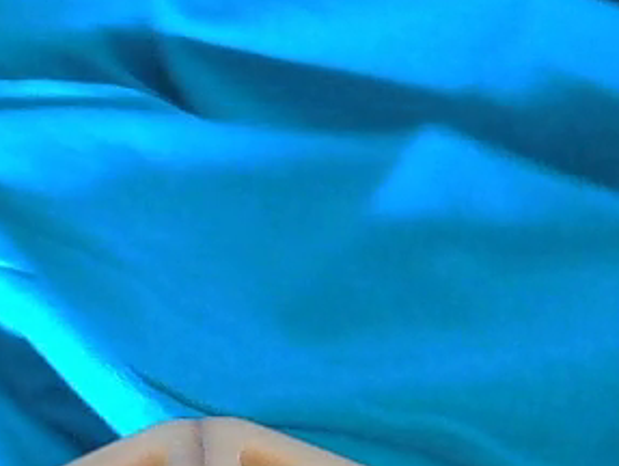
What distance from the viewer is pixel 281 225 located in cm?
20.2

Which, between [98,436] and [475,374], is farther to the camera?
[98,436]

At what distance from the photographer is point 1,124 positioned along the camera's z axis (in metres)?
0.201

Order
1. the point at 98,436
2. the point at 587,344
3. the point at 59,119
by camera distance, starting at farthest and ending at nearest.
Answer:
the point at 98,436, the point at 59,119, the point at 587,344

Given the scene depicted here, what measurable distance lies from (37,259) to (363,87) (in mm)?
92

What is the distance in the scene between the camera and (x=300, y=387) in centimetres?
19.5

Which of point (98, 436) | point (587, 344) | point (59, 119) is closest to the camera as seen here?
point (587, 344)

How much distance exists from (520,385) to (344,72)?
0.080 meters

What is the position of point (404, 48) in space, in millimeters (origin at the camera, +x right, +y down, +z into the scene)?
(22, -44, 202)

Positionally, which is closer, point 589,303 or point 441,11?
point 589,303

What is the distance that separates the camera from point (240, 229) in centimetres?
20.4

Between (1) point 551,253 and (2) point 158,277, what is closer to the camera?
(1) point 551,253

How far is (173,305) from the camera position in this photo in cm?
20.6

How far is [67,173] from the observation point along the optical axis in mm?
204

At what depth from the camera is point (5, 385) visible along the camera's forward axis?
233 millimetres

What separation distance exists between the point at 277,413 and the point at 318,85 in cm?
7.7

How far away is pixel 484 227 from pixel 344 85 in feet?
0.153

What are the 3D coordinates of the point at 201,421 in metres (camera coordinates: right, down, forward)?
(-0.012, 0.020, 0.091)

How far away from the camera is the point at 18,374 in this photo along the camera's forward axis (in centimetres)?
23.4

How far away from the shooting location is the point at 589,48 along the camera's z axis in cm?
19.6

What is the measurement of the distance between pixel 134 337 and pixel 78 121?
5.5 centimetres

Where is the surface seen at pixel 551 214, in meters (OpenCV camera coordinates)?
(0.050, -0.004, 0.187)

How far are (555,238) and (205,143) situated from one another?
0.267 feet
